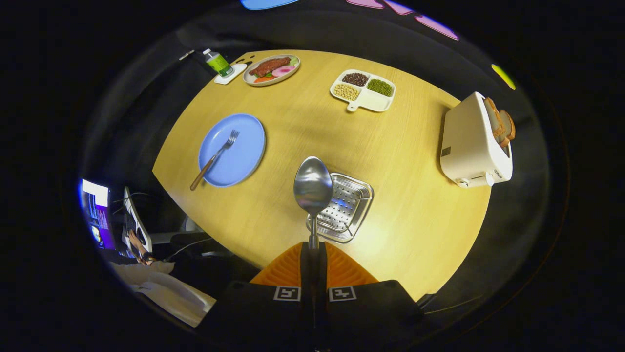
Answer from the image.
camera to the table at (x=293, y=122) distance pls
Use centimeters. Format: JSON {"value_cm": 35.6}
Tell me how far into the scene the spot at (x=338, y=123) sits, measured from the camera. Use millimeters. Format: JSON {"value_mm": 343}
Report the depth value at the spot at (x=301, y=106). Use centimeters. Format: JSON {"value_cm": 36.3}
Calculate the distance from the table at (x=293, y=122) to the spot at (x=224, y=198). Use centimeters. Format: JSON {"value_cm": 26.8}
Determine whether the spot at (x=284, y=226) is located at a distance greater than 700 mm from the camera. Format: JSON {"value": false}
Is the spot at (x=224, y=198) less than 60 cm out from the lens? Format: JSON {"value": true}
